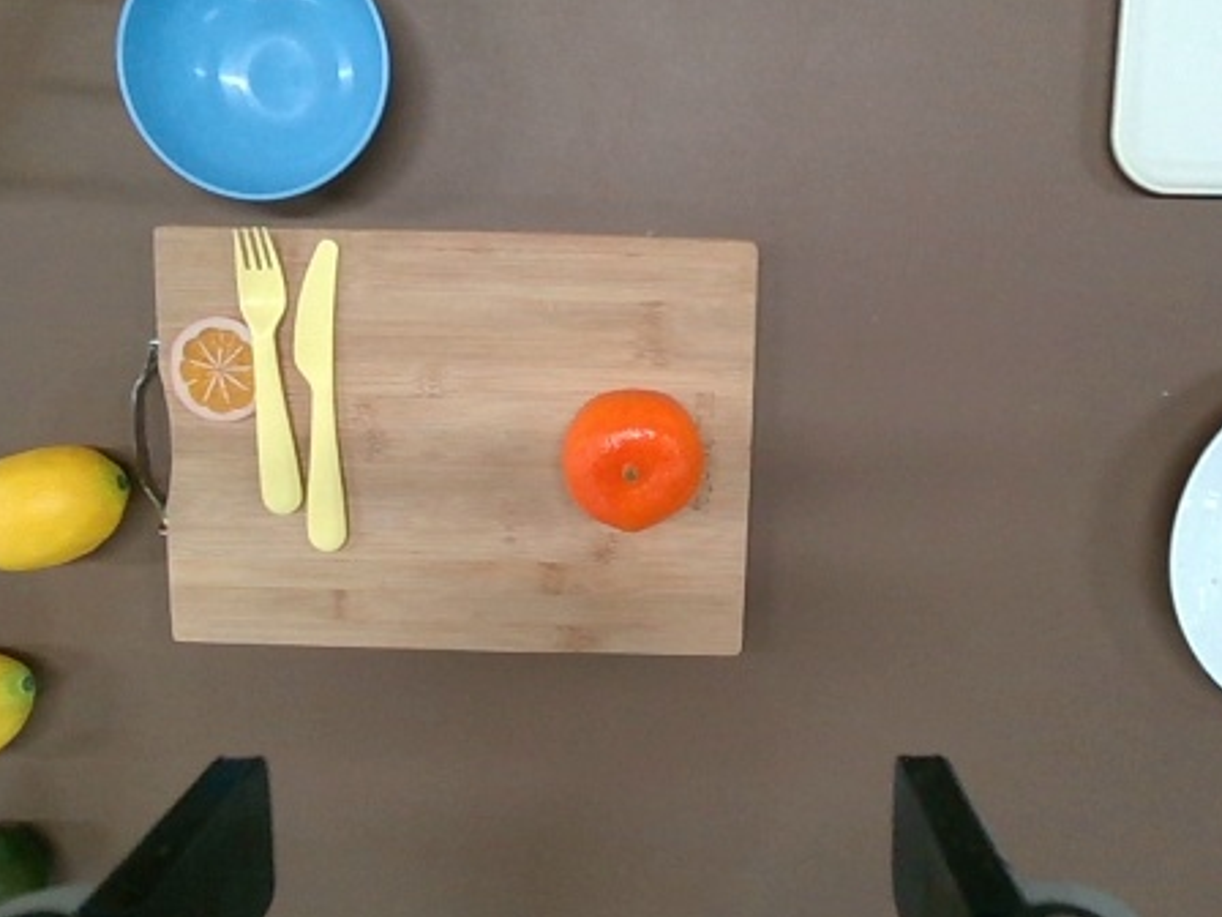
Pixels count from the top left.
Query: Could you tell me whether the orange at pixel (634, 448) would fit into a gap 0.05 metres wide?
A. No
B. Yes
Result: A. No
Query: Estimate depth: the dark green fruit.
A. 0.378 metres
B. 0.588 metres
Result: B. 0.588 metres
